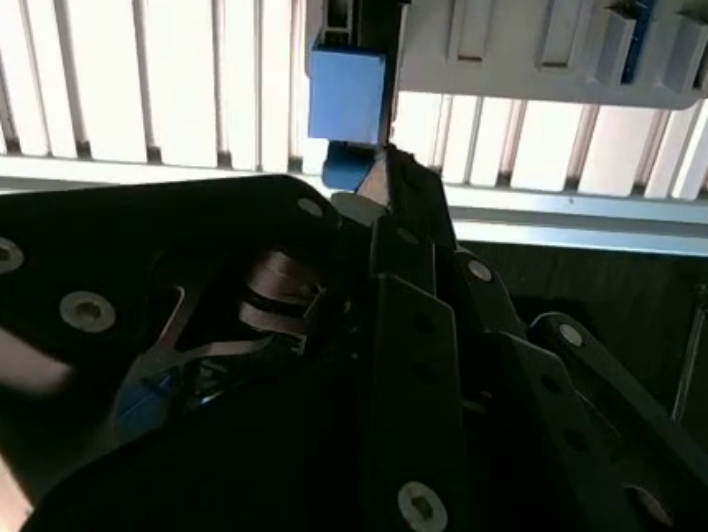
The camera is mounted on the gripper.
Need the farther of the point at (580, 15) and the point at (275, 466) from the camera. -> point at (580, 15)
Depth reading at the point at (358, 219), in millimeters? -> 136
How far is the point at (675, 295) from where the picture was taken, in millimeters? -> 1407
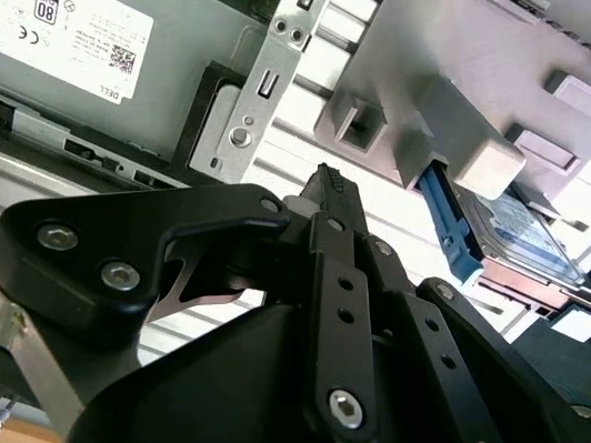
Need the farther of the point at (362, 93) and the point at (169, 36) from the camera. -> point at (362, 93)
Depth reading at the point at (49, 144), in millimeters? -> 202
How far is the point at (190, 379) from where the picture was taken, in millimeters? -> 67
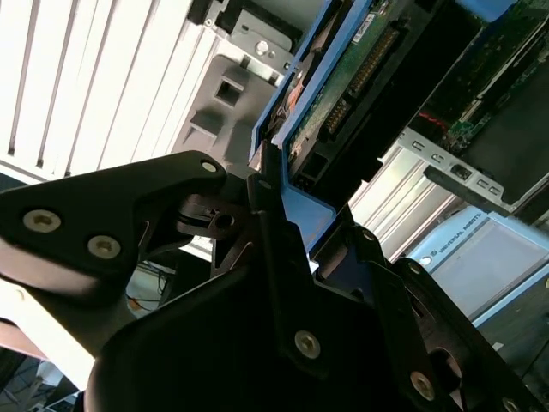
Need the farther of the point at (31, 21) and the point at (185, 188) from the camera. -> point at (31, 21)
Depth reading at the point at (332, 200), in millimeters? -> 139
How far is the point at (511, 21) from where the picture was taken, in millimeters? -> 352
